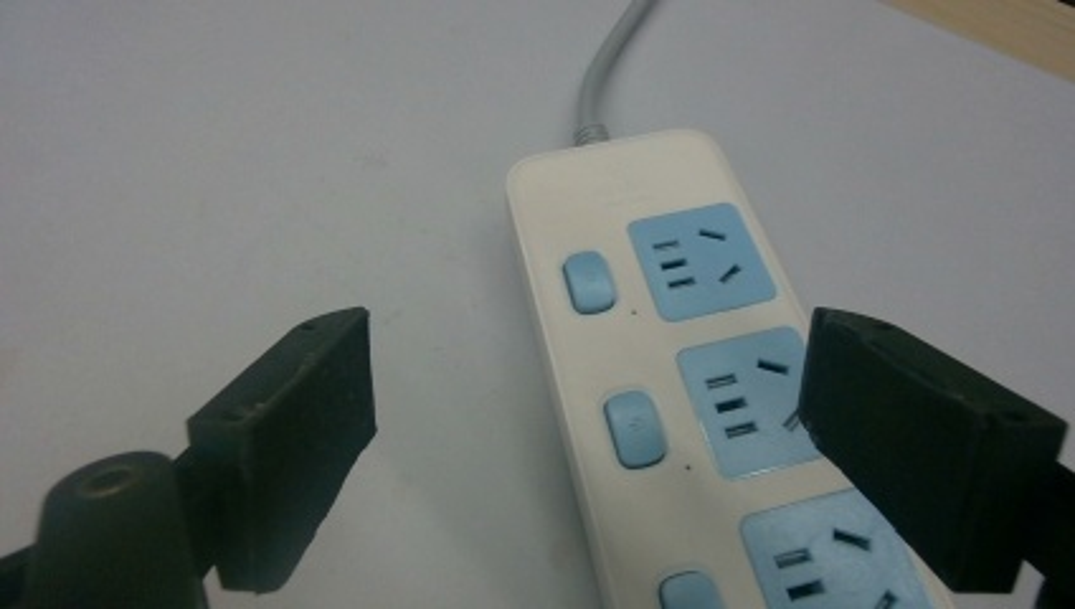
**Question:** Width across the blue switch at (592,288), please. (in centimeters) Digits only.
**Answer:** 1.2

